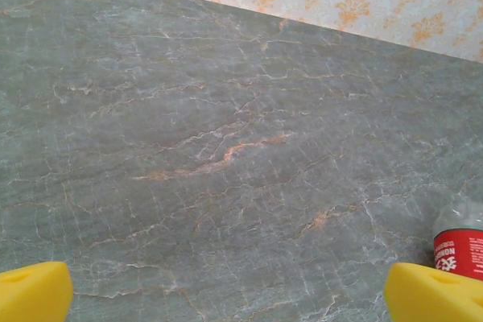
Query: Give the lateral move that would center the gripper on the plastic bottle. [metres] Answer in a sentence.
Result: With respect to the gripper tips, the lateral displacement of the plastic bottle is 0.219 metres right.
